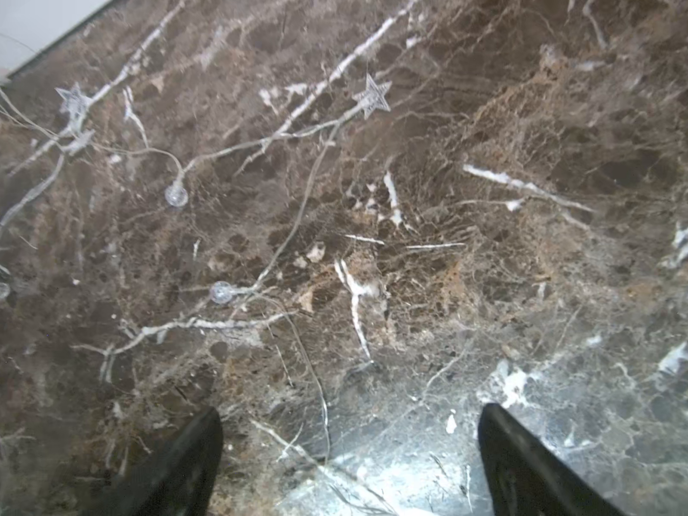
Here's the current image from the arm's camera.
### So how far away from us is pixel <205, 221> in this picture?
0.253 m

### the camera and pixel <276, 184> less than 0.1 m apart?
no

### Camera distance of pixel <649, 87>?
0.180 m

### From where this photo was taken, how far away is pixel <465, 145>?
0.205 m

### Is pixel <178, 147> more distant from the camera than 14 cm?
yes

